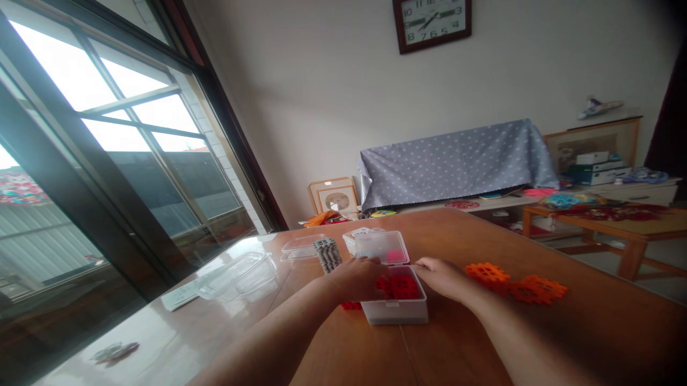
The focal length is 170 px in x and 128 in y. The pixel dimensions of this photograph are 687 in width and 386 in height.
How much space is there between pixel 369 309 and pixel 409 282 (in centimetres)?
11.5

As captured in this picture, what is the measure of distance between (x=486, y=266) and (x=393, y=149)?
1248mm

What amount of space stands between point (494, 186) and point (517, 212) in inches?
21.65

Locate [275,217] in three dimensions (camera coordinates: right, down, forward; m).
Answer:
(-0.675, 0.246, 1.664)

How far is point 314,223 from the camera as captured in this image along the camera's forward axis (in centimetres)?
162.3

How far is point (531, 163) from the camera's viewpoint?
1357 mm

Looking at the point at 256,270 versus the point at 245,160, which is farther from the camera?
the point at 245,160

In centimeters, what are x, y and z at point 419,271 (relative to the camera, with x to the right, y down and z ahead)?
(15.4, 20.1, 35.5)

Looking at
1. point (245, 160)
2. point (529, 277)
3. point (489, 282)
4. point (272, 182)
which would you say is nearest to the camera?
point (489, 282)

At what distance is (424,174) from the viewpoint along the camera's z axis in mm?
1453

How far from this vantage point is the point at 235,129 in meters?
1.418

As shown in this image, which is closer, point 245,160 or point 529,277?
point 529,277

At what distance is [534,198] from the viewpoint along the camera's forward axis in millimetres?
1356

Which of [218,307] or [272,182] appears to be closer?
[218,307]

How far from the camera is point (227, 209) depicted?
3.981 meters

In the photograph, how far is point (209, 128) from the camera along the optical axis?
1.423 meters

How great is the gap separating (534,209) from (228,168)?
97.93 inches

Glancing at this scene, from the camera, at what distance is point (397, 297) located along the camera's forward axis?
0.347 m

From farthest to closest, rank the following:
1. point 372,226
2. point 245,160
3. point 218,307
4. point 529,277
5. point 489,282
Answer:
point 245,160, point 372,226, point 218,307, point 529,277, point 489,282

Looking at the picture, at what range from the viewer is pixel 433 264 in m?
0.346

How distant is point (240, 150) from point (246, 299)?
148.2cm

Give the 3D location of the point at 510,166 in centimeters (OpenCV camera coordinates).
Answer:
(133.1, -33.6, 138.2)

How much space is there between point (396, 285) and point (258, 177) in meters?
1.614
